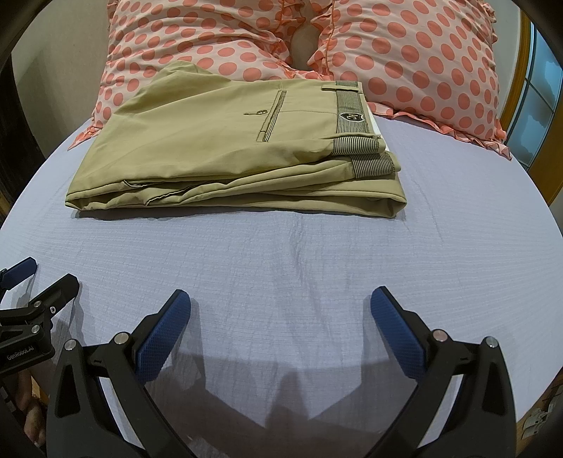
Q1. Estimate depth: the spot at <233, 362>.
A1. 9.1 centimetres

Q2. Estimate how far from the lens the spot at <398, 139> is.
A2. 22.1 centimetres

Q3. whether the spot at <131, 232> is farther from the viewer than the spot at <269, 121>
A3. No

Q4. How far is the spot at <130, 152> from me, looking through this camera?
A4. 16.0 centimetres

Q5. distance from camera to the spot at <349, 344>?
A5. 9.5 centimetres

